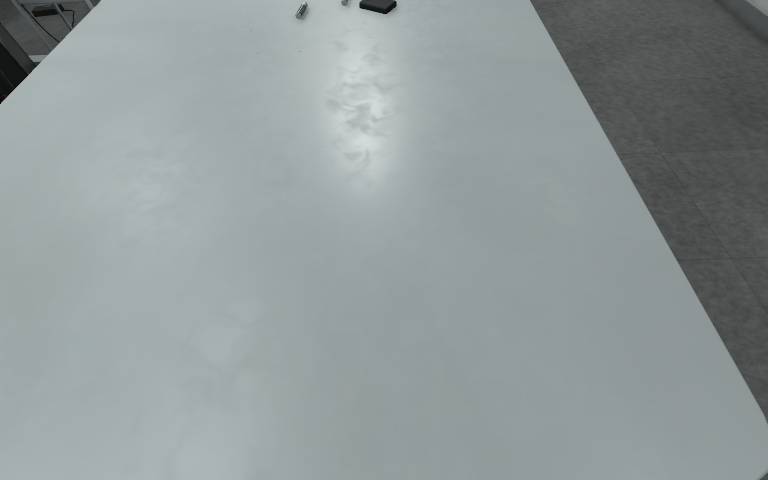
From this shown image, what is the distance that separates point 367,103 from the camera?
0.489 metres

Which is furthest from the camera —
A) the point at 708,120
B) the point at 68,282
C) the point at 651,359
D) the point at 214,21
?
the point at 708,120

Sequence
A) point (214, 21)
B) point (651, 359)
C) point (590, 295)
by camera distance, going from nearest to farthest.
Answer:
point (651, 359)
point (590, 295)
point (214, 21)

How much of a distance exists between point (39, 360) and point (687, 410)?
498 millimetres

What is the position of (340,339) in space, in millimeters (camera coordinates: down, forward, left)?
(81, 303, 36)

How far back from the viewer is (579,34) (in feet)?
6.694

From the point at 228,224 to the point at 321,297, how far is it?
133 mm

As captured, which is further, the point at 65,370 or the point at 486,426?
the point at 65,370

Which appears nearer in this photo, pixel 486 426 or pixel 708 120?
pixel 486 426

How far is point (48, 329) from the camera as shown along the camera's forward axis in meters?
0.318

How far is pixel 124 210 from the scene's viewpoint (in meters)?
0.394

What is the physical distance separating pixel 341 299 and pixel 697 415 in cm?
27.5

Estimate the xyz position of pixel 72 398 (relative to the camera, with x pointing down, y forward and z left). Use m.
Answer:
(0.121, 0.284, 0.238)

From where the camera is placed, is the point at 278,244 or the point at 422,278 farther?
the point at 278,244

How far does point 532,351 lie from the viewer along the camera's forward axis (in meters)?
0.292

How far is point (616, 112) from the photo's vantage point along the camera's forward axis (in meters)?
1.637

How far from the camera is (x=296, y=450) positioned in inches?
10.15

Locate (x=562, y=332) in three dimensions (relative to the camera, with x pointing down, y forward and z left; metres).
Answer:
(0.075, 0.300, -0.144)

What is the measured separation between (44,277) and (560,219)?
497 mm

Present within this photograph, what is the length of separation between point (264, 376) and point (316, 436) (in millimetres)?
61

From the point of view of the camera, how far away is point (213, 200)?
39.8cm

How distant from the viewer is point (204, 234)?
371 mm

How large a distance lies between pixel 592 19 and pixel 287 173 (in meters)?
2.465
